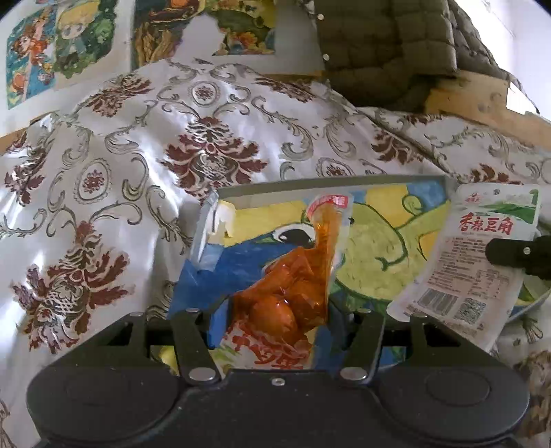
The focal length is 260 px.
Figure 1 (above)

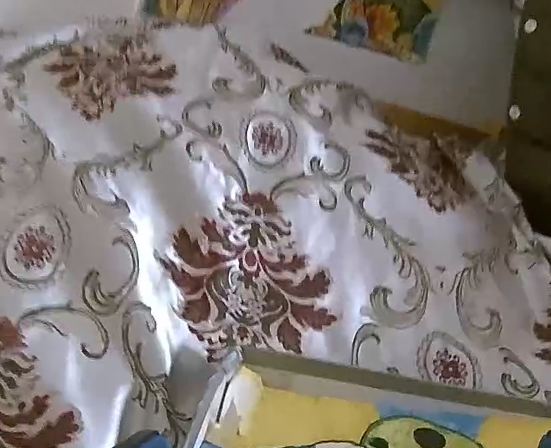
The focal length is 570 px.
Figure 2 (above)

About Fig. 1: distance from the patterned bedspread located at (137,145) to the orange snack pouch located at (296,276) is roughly 34.0 centimetres
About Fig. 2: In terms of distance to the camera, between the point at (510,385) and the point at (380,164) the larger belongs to the point at (380,164).
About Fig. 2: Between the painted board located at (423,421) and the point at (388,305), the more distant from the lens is the point at (388,305).
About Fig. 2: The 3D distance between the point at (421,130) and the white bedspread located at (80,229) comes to 74.3 centimetres.
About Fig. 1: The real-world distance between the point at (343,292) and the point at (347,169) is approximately 27.1 centimetres.
